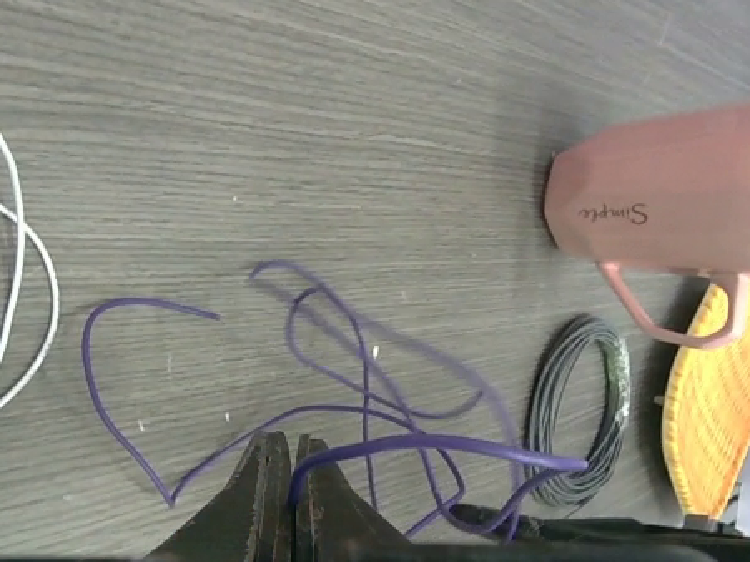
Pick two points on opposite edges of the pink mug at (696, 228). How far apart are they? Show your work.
Physical size ~ 10.9 cm
Endpoints: (675, 117), (719, 344)
Apparent size = sqrt((719 - 675)**2 + (344 - 117)**2) = 231 px
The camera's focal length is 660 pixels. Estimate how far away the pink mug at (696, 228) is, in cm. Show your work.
Distance from the camera = focal length * physical size / apparent size = 660 * 10.9 / 231 = 31.1 cm
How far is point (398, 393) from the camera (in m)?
0.302
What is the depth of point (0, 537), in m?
0.192
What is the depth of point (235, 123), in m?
0.226
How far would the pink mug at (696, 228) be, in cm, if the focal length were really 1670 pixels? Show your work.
Distance from the camera = focal length * physical size / apparent size = 1670 * 10.9 / 231 = 78.8 cm
